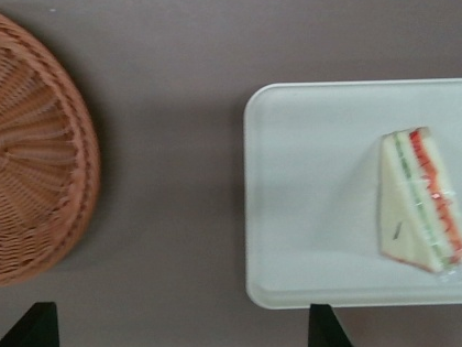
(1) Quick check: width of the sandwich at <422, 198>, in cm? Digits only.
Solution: 8.4
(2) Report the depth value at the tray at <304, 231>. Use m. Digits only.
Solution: 0.489
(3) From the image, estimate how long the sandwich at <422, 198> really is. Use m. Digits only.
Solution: 0.146
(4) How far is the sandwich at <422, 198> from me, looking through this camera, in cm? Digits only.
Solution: 41.1
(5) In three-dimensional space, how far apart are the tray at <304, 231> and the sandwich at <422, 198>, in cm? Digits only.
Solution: 13.3
